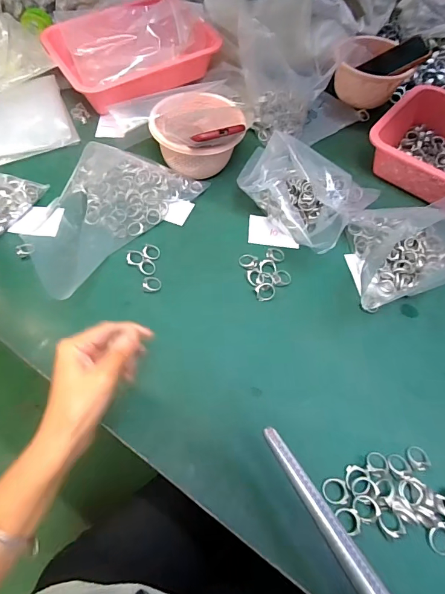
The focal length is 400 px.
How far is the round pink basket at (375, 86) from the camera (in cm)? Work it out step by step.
Edge pixels: (334, 72), (414, 72)
Physical span across the view ~ 15.9 cm
Span in pixels = 414 - 334 = 80 px
Distance from the camera = focal length * physical span / span in pixels = 400 * 15.9 / 80 = 79.5 cm
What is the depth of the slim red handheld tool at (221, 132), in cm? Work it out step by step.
Edge pixels: (191, 140), (245, 128)
Physical span across the view ~ 7.8 cm
Span in pixels = sqrt((245 - 191)**2 + (140 - 128)**2) = 55 px
Distance from the camera = focal length * physical span / span in pixels = 400 * 7.8 / 55 = 56.7 cm
